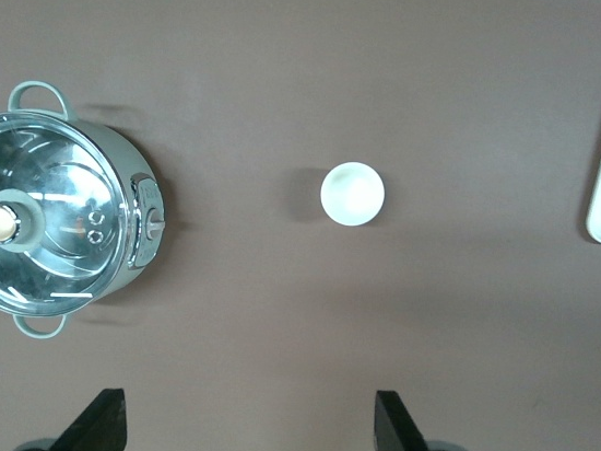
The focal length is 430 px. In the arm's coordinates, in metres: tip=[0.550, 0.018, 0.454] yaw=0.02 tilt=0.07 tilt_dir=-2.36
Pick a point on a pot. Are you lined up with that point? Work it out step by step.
Pot: at (38, 211)
Where the gripper would land: (286, 251)
Offset right in the picture ≈ -0.265 m
Offset up in the picture ≈ 0.071 m
Picture right, in the arm's axes = (cos(yaw), sin(yaw)) = (cos(0.02), sin(0.02)) = (1.000, 0.020)
Picture up, in the arm's axes = (-sin(yaw), cos(yaw)) = (-0.020, 1.000)
Move = offset right × picture right + offset up × picture up = -0.265 × (1.000, 0.020) + 0.071 × (-0.020, 1.000) = (-0.266, 0.066) m
Target = tip + move = (0.550, 0.018) + (-0.266, 0.066) = (0.284, 0.084) m
Length of the move = √((-0.266)² + 0.066²) = 0.274 m
Lined up (within 0.02 m)? 0.274 ≥ 0.02, so no
